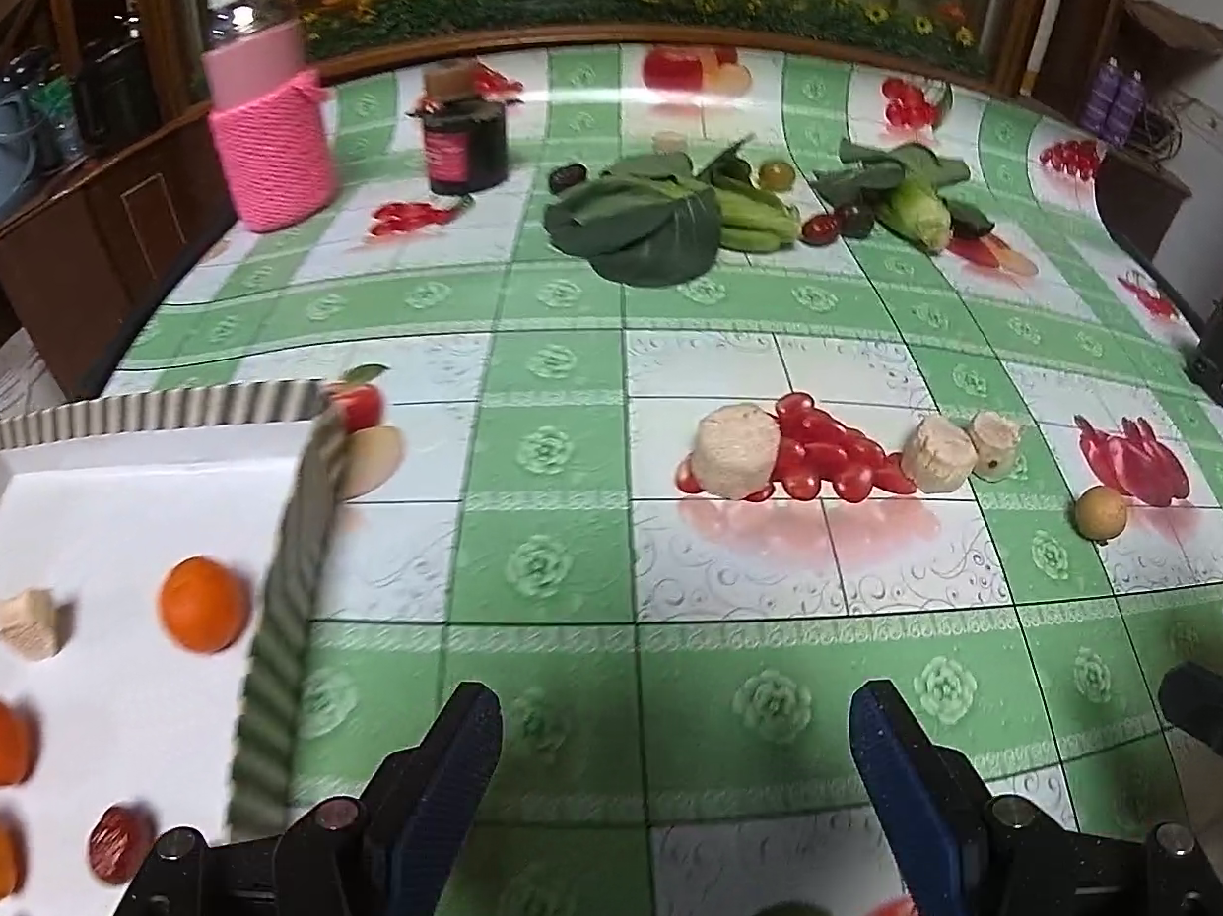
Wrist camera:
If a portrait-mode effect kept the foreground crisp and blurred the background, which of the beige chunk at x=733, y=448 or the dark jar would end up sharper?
The beige chunk.

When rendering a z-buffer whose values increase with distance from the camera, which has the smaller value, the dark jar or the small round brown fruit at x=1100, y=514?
The small round brown fruit.

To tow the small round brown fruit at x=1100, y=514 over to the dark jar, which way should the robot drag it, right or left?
Left.

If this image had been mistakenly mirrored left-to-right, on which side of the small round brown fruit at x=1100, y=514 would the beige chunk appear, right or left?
Right.

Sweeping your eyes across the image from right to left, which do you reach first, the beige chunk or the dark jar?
The beige chunk.

